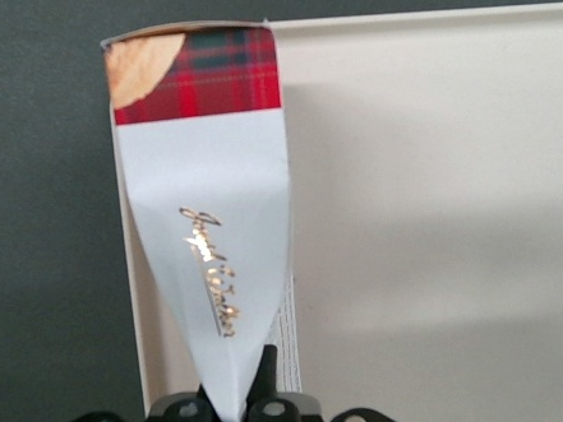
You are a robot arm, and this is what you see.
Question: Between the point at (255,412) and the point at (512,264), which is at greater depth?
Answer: the point at (512,264)

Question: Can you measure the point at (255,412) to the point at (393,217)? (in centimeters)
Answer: approximately 15cm

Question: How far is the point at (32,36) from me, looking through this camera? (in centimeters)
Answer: approximately 22cm

